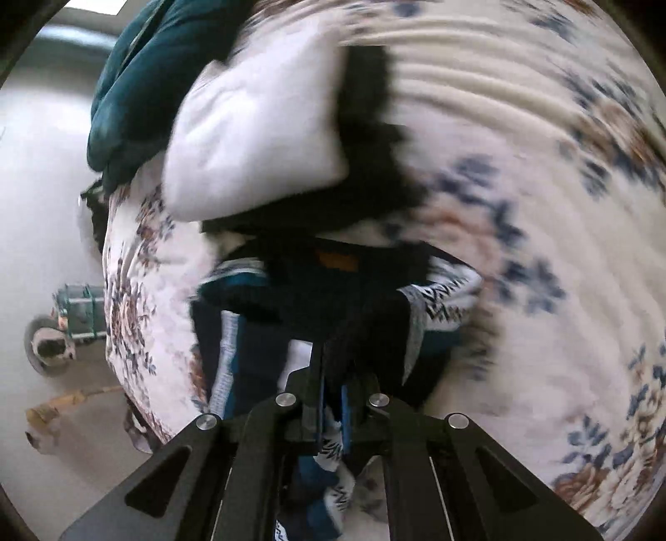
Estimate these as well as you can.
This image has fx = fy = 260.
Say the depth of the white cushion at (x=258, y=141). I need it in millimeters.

191 millimeters

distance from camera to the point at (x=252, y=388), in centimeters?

29.9 centimeters

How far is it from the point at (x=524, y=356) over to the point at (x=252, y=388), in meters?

0.315 meters

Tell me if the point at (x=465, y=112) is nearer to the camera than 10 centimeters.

no

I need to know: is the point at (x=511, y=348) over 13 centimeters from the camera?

yes

